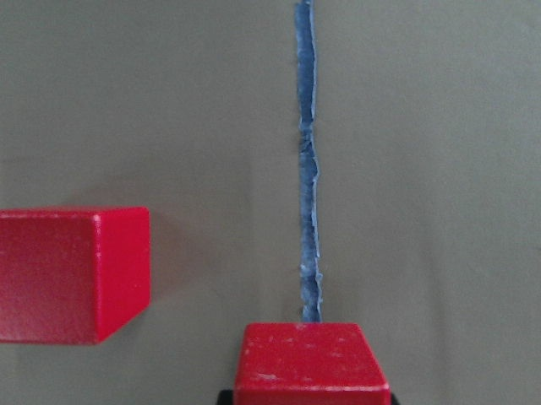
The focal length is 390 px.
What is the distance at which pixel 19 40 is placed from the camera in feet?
0.626

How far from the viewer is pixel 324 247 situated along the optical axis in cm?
18.4

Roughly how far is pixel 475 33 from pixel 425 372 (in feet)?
0.521

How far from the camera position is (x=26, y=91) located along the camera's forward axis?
19.1cm

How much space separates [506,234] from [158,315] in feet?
0.552

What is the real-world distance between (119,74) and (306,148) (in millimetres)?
97

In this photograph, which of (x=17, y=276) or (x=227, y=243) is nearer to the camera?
(x=17, y=276)

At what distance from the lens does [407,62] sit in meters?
0.180

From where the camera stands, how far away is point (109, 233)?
0.485 feet

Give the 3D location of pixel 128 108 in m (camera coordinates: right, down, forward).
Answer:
(-0.069, -0.045, 0.188)

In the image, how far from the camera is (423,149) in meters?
0.181

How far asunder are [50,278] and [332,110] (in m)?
0.136

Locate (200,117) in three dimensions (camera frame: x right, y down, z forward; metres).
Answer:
(-0.034, -0.040, 0.186)

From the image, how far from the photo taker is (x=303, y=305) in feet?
0.607

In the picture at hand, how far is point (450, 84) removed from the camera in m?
0.179

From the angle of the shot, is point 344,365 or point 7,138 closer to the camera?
point 344,365

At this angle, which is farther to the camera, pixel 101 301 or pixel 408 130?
pixel 408 130

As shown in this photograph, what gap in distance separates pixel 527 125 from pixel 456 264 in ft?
0.234

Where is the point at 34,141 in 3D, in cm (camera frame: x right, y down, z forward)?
(-11.7, -3.0, 19.2)

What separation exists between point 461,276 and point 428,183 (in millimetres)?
46

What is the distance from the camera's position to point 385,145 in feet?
0.596
